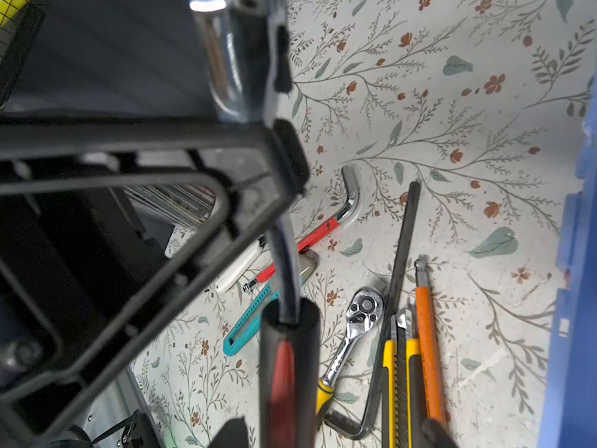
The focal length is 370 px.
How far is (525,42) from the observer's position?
0.891ft

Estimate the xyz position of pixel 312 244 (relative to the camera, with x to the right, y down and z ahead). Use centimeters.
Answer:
(1.6, 2.0, 38.5)

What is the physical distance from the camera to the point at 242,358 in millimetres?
420

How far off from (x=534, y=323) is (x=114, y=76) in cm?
67.0

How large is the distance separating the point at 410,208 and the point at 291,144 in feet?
0.793

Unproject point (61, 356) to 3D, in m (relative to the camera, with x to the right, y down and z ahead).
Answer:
(-0.051, 0.027, 0.085)

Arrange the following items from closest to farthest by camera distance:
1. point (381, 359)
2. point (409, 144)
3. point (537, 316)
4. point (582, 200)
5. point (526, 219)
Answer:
point (582, 200)
point (537, 316)
point (526, 219)
point (381, 359)
point (409, 144)

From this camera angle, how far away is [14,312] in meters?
0.084

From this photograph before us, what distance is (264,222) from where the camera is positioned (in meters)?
0.075

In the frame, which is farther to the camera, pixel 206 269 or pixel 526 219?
pixel 526 219

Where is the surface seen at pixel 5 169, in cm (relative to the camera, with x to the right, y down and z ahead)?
(-5.3, -0.9, 7.3)

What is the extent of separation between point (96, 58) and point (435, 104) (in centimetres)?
54.4

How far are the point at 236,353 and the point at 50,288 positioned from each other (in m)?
0.365

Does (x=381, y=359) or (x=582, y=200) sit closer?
(x=582, y=200)

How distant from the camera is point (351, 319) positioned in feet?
0.968

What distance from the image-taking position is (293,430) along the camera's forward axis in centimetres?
9.2

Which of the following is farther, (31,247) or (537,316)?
(537,316)

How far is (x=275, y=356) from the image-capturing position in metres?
0.089

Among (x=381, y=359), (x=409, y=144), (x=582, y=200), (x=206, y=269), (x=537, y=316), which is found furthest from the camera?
(x=409, y=144)

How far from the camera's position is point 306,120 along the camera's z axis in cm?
47.2

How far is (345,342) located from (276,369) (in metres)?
0.219

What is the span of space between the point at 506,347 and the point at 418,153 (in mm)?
168

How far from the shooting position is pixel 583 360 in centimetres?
15.3
